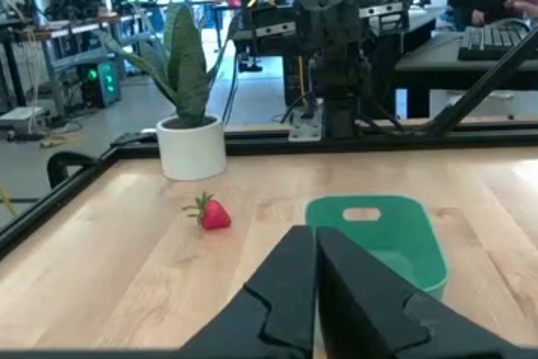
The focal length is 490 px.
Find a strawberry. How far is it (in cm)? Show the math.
Pixel: (212, 215)
Endpoints: (195, 200), (222, 227)
Size in the image = √((222 - 195)² + (227 - 200)²) = 38 px
Physical size ≈ 4.2 cm
Distance = focal length × physical size / size in the image = 490 × 4.2 / 38 = 54.2 cm
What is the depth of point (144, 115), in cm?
440.9
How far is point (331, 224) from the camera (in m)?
0.444
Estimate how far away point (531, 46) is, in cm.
68.8
